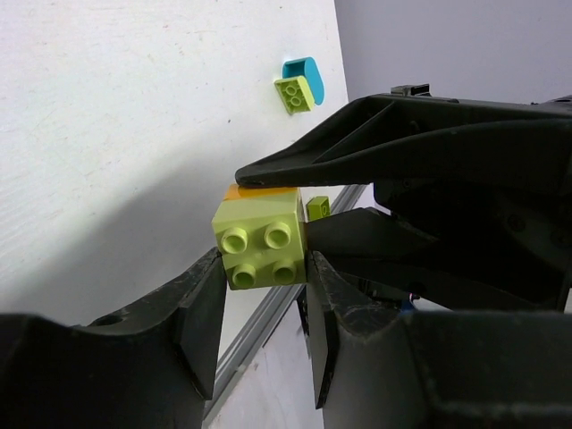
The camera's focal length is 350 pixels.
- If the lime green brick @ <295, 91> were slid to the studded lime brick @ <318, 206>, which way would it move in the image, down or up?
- Down
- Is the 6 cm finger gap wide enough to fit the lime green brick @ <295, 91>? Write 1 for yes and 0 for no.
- 1
